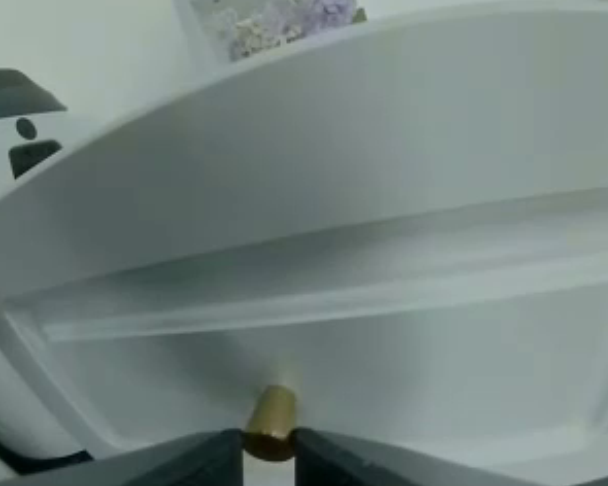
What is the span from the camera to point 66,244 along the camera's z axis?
10.6 centimetres

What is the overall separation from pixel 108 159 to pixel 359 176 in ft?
0.28

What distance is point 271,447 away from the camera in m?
0.10

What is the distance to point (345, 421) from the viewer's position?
0.12 metres

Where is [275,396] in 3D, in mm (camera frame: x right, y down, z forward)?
(-11, 61, 114)

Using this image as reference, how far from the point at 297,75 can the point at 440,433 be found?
145 millimetres

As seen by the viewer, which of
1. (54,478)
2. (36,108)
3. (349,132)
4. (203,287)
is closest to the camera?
(54,478)

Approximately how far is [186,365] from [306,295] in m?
0.06

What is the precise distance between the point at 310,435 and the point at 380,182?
0.09m

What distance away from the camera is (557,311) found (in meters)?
0.10

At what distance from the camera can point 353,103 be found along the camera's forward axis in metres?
0.09

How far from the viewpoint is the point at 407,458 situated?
7.4cm

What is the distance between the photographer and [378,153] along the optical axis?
9.0 centimetres

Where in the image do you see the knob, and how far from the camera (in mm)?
(271, 421), 106 mm

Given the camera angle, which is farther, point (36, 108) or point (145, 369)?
point (36, 108)

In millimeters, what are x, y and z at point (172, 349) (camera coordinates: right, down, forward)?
(-54, 43, 116)

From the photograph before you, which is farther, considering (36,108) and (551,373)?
(36,108)

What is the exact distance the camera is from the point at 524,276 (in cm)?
10.0
